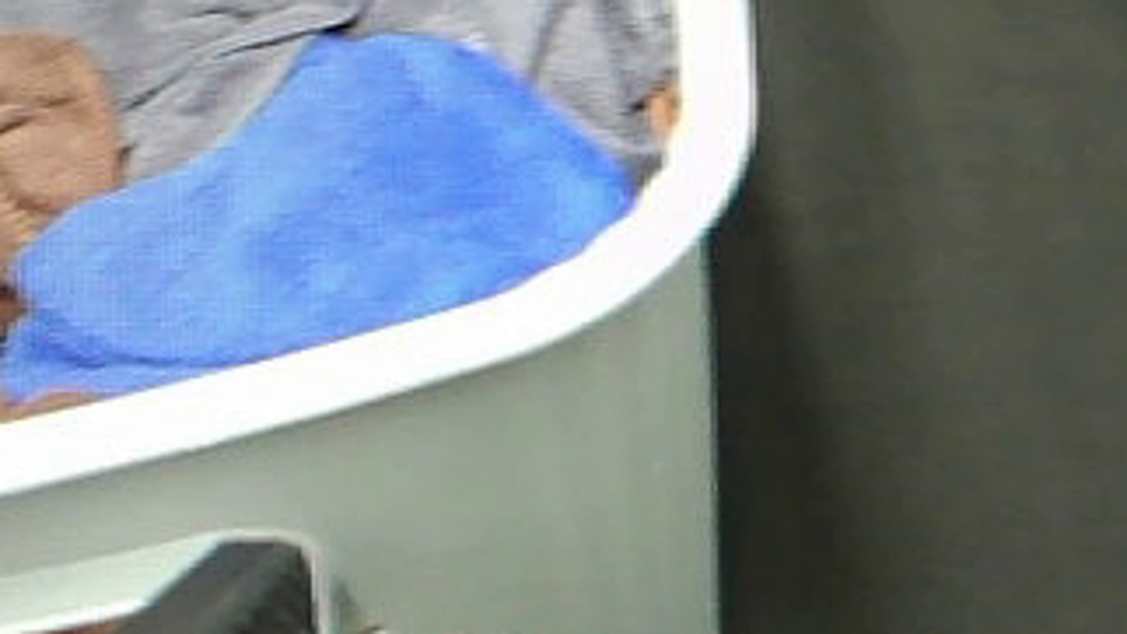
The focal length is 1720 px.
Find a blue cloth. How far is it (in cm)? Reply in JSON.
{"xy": [407, 180], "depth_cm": 41.6}
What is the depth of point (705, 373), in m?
0.290
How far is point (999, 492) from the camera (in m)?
0.422
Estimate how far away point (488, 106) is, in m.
0.437
